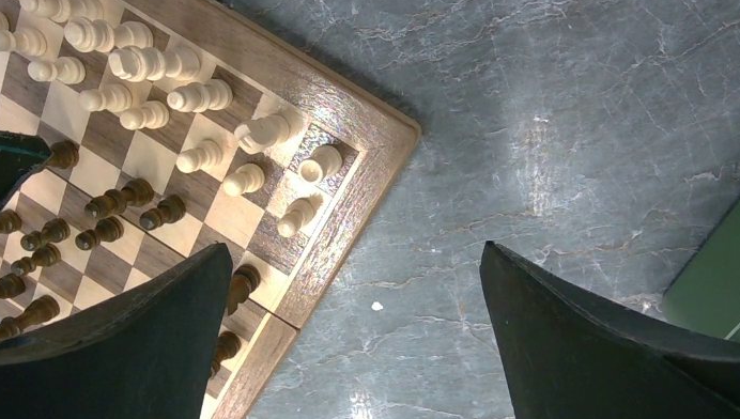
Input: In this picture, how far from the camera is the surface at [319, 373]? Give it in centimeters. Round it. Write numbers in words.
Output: Thirty-three centimetres
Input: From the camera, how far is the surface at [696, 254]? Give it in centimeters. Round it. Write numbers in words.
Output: Twenty-five centimetres
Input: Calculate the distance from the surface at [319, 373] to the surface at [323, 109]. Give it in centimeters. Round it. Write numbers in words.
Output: Nineteen centimetres
